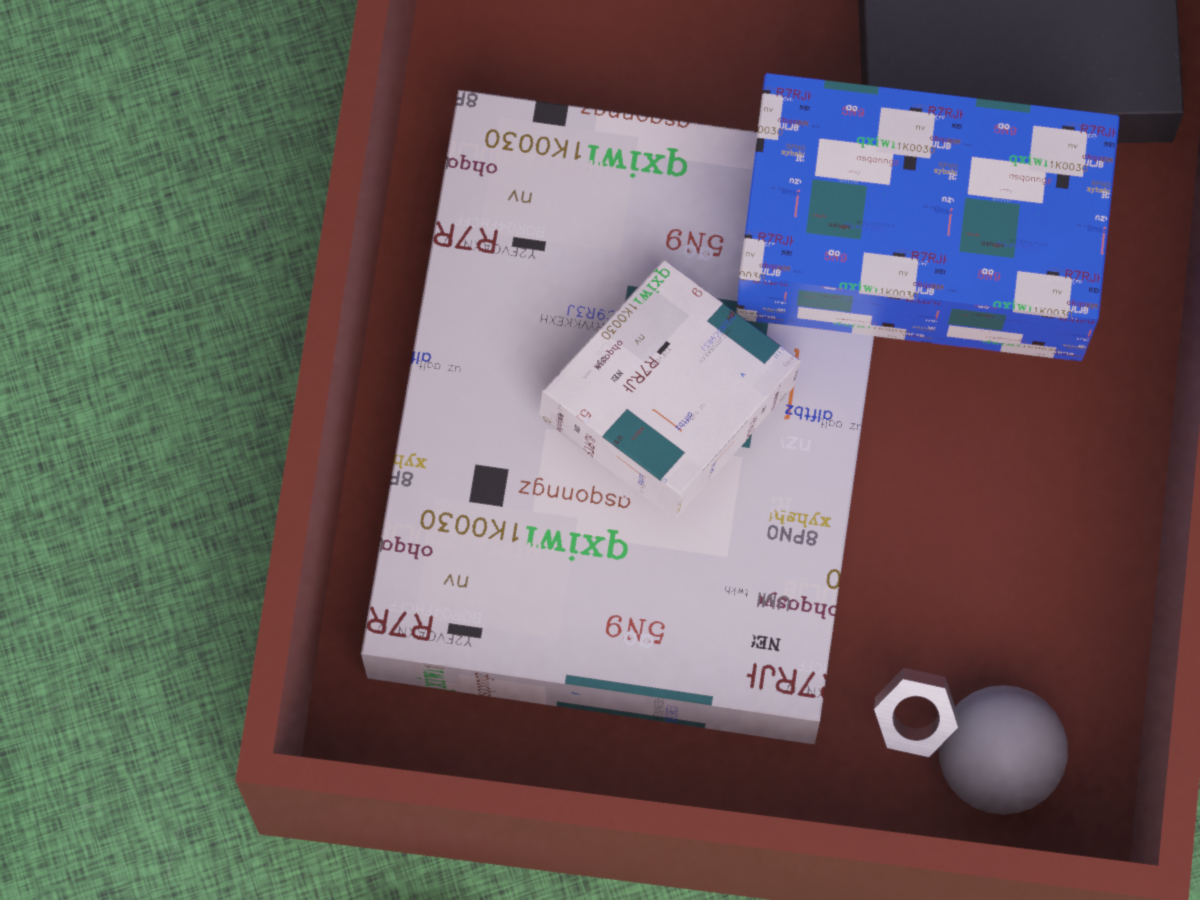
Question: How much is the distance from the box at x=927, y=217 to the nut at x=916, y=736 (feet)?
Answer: 0.7ft.

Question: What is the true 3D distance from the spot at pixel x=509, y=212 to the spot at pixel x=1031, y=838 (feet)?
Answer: 1.2ft.

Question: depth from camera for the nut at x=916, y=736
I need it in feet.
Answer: 5.9ft.

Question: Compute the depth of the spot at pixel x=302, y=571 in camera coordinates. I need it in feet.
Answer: 5.8ft.

